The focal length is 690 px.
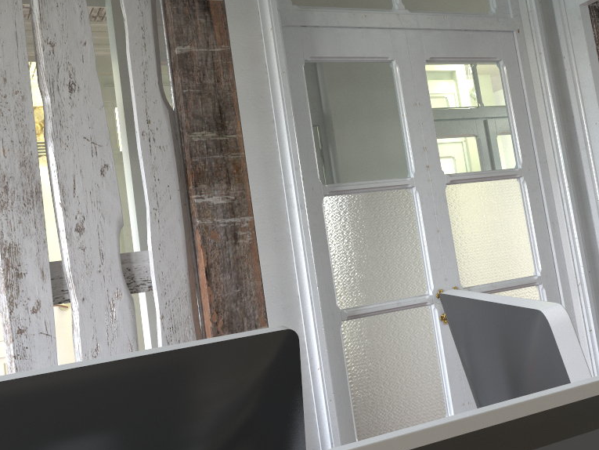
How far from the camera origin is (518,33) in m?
2.75

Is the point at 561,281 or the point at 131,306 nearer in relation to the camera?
the point at 131,306

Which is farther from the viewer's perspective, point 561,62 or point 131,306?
point 561,62

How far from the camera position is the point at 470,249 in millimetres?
2548

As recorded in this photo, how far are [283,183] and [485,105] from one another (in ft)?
3.17

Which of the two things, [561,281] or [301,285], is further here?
[561,281]

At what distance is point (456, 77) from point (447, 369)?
1072 millimetres

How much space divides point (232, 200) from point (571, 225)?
1.37m

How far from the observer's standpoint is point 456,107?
8.53 ft

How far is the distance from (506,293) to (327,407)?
88 centimetres

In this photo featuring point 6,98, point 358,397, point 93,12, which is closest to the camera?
point 6,98

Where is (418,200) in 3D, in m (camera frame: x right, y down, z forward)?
(0.42, -0.09, 2.46)

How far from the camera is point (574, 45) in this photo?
108 inches

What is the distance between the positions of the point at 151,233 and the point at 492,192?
1315mm

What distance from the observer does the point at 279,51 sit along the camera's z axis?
2.19 meters

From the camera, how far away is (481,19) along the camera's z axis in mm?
2669

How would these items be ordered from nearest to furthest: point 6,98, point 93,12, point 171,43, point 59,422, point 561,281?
1. point 59,422
2. point 6,98
3. point 171,43
4. point 561,281
5. point 93,12

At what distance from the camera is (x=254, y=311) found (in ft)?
6.83

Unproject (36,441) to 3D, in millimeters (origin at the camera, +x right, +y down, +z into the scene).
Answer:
(-288, 237, 758)

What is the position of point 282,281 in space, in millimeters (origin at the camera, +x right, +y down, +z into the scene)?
(-53, 171, 2133)

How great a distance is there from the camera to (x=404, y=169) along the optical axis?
2.46 metres

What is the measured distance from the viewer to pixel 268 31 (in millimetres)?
2199

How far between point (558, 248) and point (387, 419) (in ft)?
3.19
